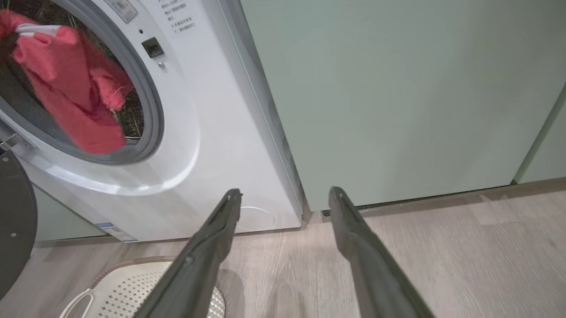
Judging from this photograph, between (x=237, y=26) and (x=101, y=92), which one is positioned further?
(x=101, y=92)

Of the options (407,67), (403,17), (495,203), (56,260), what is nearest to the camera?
(403,17)

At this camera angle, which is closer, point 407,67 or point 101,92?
point 407,67

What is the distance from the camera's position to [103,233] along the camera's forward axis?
0.692 metres

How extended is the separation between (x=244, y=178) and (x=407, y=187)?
333 mm

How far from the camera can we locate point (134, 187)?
0.504 m

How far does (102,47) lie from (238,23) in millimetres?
213

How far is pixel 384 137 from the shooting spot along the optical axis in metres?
0.358

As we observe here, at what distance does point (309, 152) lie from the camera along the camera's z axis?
1.267 ft

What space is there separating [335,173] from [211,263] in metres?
0.374

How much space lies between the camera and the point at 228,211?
87 millimetres

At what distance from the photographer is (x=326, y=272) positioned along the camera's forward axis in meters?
0.483

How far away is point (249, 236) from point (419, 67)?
0.552 meters

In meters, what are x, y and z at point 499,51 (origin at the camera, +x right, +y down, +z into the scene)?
(0.279, -0.137, 0.262)

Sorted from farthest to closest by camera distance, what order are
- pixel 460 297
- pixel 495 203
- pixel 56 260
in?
pixel 56 260 → pixel 495 203 → pixel 460 297

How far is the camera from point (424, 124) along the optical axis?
0.339 m

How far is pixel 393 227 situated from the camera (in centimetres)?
52.1

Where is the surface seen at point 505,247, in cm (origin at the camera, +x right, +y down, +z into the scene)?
(45.8, 18.4, 42.1)

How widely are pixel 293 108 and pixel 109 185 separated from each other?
1.590 feet

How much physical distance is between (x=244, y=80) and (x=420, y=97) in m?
0.254

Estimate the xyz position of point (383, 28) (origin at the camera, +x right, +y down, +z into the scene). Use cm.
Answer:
(12.0, -15.5, 25.2)

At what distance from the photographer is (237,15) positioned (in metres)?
0.259

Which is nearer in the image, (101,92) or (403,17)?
(403,17)
